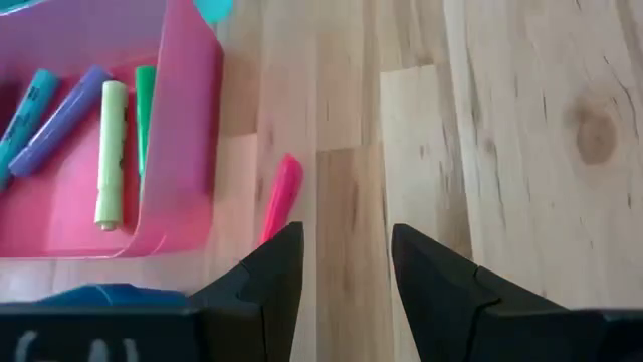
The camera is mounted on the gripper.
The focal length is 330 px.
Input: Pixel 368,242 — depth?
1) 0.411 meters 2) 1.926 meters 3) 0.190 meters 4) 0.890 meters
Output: 3
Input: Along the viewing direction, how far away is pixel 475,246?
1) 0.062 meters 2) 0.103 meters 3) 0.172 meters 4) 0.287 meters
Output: 3
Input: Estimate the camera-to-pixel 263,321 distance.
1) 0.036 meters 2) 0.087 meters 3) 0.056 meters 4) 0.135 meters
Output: 3
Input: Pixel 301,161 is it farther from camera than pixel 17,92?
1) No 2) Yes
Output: 1
